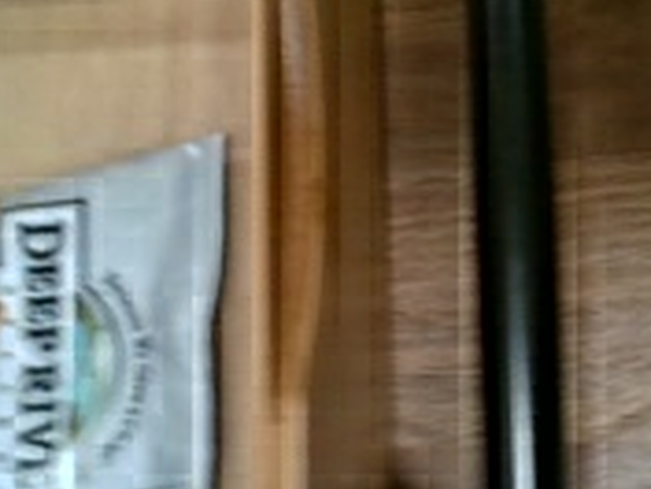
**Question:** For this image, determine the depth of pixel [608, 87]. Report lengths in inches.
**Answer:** Depth: 13.7 in.

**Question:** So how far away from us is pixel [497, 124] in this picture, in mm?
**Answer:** 287 mm from the camera.

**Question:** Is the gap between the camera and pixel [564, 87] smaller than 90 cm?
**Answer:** Yes.

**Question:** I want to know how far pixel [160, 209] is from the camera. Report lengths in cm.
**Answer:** It's 34.9 cm away.

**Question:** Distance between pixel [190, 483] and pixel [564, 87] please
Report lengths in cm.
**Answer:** approx 16.4 cm

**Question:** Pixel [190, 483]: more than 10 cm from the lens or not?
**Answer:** Yes.

